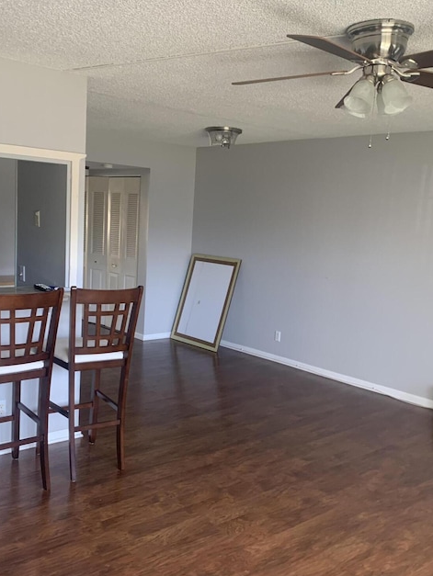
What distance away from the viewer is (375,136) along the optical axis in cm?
544

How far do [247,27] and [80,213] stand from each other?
173cm

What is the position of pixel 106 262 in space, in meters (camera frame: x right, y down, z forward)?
(-1.46, -0.34, 7.60)

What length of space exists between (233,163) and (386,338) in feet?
9.09

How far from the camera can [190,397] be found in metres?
5.00

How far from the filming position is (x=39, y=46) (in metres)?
3.07

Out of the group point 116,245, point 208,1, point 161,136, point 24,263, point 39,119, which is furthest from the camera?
point 116,245

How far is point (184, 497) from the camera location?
3202 millimetres

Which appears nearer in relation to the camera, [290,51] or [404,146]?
[290,51]

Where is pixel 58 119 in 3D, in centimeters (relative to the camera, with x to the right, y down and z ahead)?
(-99, -105, 362)

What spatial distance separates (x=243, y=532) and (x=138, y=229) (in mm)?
4723

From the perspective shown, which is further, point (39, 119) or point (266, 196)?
point (266, 196)

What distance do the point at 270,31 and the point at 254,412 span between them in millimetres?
2988

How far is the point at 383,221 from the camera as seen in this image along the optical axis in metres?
5.42

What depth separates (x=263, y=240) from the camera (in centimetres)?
654

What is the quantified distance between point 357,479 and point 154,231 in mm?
4227

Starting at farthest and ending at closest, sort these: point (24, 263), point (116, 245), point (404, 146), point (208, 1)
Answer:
point (116, 245) > point (404, 146) > point (24, 263) > point (208, 1)

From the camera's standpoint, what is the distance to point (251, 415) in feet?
15.2

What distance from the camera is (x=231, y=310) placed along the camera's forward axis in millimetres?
6924

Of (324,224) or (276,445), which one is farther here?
(324,224)

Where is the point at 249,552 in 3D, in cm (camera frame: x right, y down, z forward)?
(16, 126, 271)

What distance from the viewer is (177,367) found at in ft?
19.4

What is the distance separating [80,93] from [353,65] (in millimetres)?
1695
